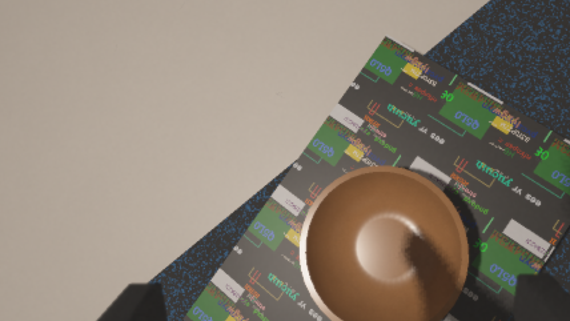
From the tips of the fingers, how far is it to the book? I need it in cm. Answer: 16.8
Looking at the image, is the bowl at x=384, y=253 situated on the gripper's left or right? Answer: right
Checking alignment with point x=255, y=9: does the arm go left or right? Answer: left
gap between jaw tips and point x=152, y=220? I need it in cm. Answer: 24.2
